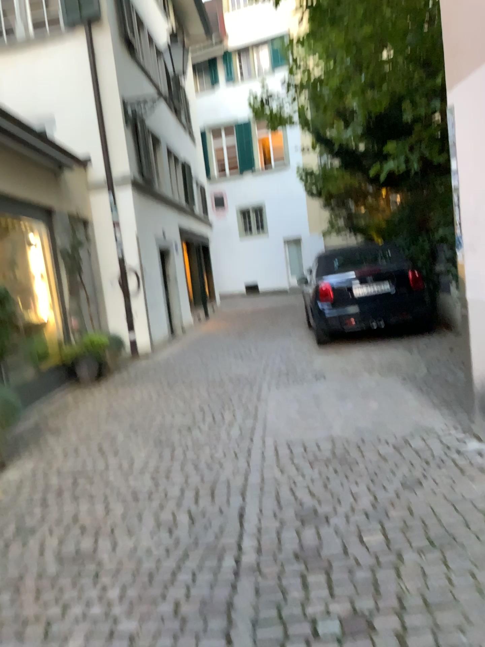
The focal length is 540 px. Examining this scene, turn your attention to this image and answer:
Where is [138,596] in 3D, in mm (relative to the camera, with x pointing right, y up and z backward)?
(-414, -1131, -2182)

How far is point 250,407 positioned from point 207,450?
3.53 ft

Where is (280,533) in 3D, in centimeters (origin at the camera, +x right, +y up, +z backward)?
(19, -104, -258)

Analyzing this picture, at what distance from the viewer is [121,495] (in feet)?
10.5

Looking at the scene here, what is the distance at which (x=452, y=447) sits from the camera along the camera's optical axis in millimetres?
3309

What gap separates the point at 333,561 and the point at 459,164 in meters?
2.35

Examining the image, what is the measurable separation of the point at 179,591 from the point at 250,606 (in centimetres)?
32

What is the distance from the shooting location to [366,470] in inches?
124

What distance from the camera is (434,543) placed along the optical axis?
7.56 feet

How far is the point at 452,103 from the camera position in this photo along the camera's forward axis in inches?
128

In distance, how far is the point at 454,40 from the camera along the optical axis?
3078mm

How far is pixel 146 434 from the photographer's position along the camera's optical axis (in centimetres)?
432

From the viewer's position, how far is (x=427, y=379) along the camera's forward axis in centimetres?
497

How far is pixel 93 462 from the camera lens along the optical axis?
379 cm

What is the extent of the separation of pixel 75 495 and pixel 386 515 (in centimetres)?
183

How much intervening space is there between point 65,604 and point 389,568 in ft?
4.29

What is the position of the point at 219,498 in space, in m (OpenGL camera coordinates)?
(-0.12, -1.02, -3.05)
